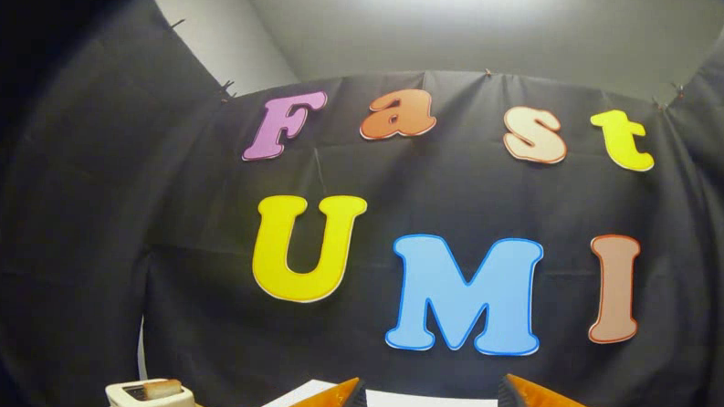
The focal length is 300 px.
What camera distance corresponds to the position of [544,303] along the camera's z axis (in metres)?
0.504

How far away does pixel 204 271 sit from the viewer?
76.2 centimetres

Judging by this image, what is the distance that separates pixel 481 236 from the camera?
61.6 cm

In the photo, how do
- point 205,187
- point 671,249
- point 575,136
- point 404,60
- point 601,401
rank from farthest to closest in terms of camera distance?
1. point 404,60
2. point 205,187
3. point 575,136
4. point 671,249
5. point 601,401

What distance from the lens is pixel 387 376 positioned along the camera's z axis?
534 mm

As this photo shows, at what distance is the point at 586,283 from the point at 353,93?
3.136ft

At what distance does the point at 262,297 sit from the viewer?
27.14 inches

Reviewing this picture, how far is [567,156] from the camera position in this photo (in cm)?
66.8

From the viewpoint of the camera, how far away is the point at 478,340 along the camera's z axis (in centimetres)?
51.0

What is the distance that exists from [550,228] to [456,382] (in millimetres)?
452

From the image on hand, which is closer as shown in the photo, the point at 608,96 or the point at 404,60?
the point at 608,96

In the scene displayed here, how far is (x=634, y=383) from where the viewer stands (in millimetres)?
343

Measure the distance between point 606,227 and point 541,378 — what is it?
440 millimetres

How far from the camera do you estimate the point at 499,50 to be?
5.206 feet

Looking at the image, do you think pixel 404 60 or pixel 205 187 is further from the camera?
pixel 404 60

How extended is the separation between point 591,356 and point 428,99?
0.926 m

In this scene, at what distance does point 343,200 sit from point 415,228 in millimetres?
205

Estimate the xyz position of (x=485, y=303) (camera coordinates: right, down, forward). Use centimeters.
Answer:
(25.0, 23.2, 54.2)

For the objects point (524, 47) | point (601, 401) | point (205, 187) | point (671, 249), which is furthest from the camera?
point (524, 47)

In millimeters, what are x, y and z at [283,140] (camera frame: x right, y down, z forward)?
(-260, -238, 938)

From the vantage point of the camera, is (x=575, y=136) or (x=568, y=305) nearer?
(x=568, y=305)

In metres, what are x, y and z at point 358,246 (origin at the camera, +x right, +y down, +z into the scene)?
(-0.009, 0.114, 0.688)

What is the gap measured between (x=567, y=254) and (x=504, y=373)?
33.8 cm
